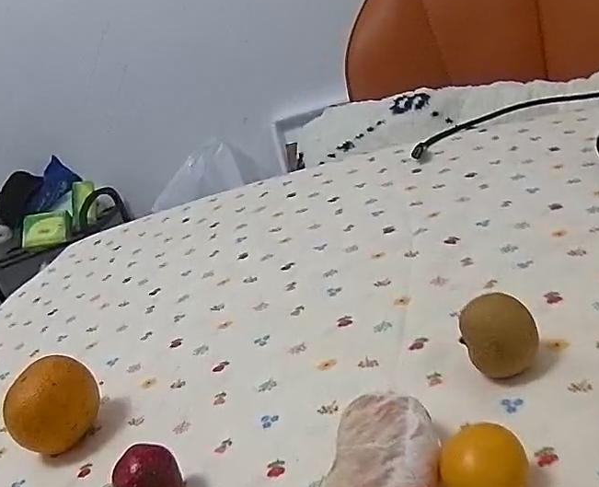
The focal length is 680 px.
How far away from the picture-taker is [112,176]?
1944 mm

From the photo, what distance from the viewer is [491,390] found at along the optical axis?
0.215 metres

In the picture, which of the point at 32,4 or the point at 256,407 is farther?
the point at 32,4

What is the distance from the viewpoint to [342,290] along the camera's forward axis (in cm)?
31.8

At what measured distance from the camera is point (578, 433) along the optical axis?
7.23 inches

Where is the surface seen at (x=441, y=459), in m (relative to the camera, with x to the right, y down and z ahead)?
(0.037, 0.056, 0.172)

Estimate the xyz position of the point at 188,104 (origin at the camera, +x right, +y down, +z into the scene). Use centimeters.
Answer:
(-29.6, -37.9, 180.9)

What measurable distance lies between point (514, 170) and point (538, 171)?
0.017 metres

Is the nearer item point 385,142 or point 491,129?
point 491,129

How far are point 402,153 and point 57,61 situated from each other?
1599mm

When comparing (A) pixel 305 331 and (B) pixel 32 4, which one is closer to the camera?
(A) pixel 305 331

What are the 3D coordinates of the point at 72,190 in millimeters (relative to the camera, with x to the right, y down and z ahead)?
(-633, -168, 1862)

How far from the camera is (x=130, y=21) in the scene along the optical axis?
5.681ft

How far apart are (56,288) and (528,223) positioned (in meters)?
0.334

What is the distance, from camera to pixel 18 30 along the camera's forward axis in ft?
5.877

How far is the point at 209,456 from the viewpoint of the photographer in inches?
9.33

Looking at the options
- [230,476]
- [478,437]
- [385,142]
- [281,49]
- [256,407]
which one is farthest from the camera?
[281,49]

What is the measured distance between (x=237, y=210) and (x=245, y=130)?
1.359 meters

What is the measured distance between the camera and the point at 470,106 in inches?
29.79

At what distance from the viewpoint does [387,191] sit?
1.379ft

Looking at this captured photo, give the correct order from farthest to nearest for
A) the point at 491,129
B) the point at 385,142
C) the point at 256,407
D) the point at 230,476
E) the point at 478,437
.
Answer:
the point at 385,142 → the point at 491,129 → the point at 256,407 → the point at 230,476 → the point at 478,437

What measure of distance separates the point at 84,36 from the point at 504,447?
6.048 feet

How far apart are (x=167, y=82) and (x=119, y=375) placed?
1577 mm
